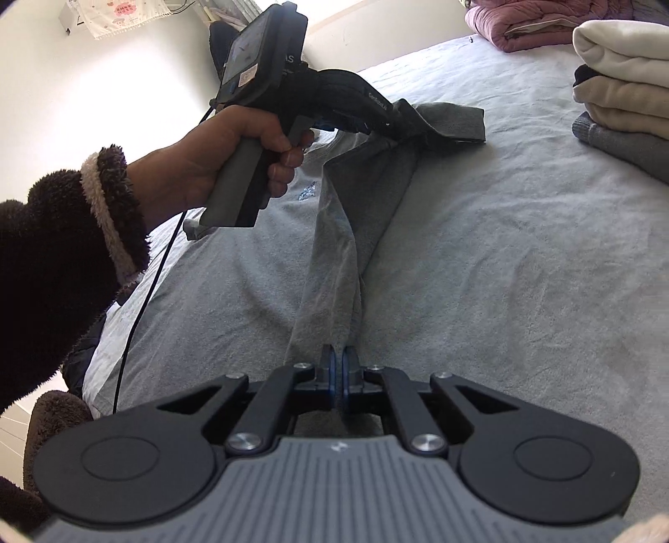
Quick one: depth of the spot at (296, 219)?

The camera is 0.41 m from the spot at (296, 219).

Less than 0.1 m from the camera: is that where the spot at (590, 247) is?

No

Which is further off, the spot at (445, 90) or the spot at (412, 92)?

Farther: the spot at (412, 92)

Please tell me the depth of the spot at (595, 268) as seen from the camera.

Roughly 0.15 m.

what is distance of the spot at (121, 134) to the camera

1.56 m from the camera.

